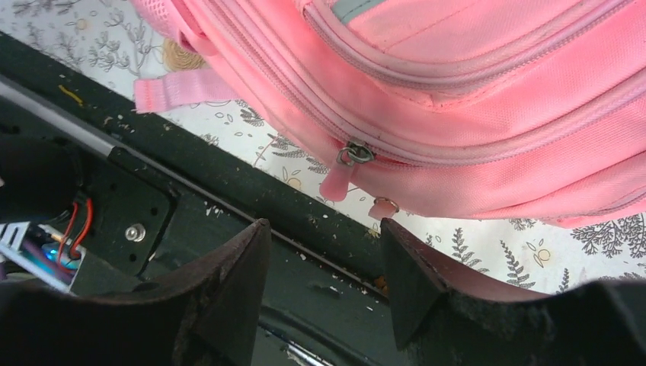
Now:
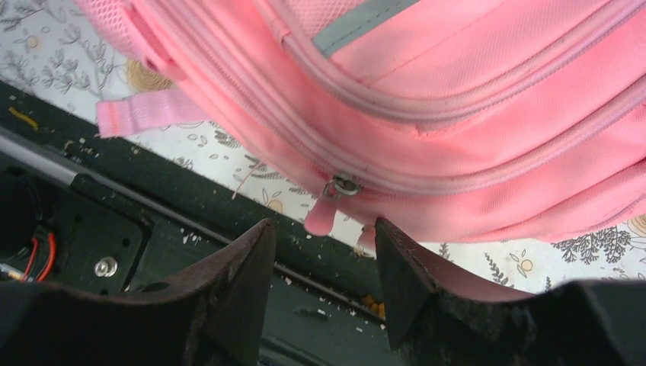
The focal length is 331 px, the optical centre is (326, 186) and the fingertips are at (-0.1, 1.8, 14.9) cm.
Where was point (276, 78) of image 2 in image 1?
[296, 49]
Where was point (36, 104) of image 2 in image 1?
[82, 82]
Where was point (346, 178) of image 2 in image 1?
[359, 144]
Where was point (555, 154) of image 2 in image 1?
[574, 127]
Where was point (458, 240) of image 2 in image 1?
[469, 216]
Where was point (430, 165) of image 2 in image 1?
[444, 136]
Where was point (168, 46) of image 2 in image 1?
[200, 19]
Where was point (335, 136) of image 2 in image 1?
[350, 104]
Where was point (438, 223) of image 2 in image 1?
[449, 197]
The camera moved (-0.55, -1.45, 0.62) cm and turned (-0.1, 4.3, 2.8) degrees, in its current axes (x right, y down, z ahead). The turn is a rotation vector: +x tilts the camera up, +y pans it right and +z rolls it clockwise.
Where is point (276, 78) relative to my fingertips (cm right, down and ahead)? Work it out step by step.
In image 1: (296, 49)
Lens distortion: small
Corrected for the turn = (296, 49) rotated by (0.1, -4.3, -2.8) degrees = (264, 49)
Disparity in y = 49 - 78 = -29 px
Pixels from centre = 49 - 186 = -137 px
Depth = (focal length × move down - pixels from centre × move ahead) / disparity = (331 × (-1.45) - (-137) × 0.62) / (-29) = (-479.95 - (-84.94)) / (-29) = -395.01 / (-29) = 13.6 cm
Right of the camera = (x - centre x) × depth / focal length = (276 - 326) × 13.6 / 331 = -2.1 cm
Down from the camera = (y - centre y) × depth / focal length = (78 - 186) × 13.6 / 331 = -4.4 cm
From the fingertips = (right, down, depth) - fingertips = (-2.1, -4.4, 13.6) - (-0.1, 1.8, 14.9) = (-2.0, -6.2, -1.3) cm
Is that point where the fingertips would close? no
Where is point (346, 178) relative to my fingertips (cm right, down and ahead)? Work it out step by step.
In image 1: (359, 144)
Lens distortion: small
Corrected for the turn = (359, 144) rotated by (0.1, -4.3, -2.8) degrees = (332, 143)
Disparity in y = 143 - 178 = -35 px
Pixels from centre = 143 - 186 = -43 px
Depth = (focal length × move down - pixels from centre × move ahead) / disparity = (331 × (-1.45) - (-43) × 0.62) / (-35) = (-479.95 - (-26.66)) / (-35) = -453.29 / (-35) = 13.0 cm
Right of the camera = (x - centre x) × depth / focal length = (346 - 326) × 13.0 / 331 = 0.8 cm
Down from the camera = (y - centre y) × depth / focal length = (178 - 186) × 13.0 / 331 = -0.3 cm
From the fingertips = (right, down, depth) - fingertips = (0.8, -0.3, 13.0) - (-0.1, 1.8, 14.9) = (0.9, -2.1, -1.9) cm
Is that point where the fingertips would close? no
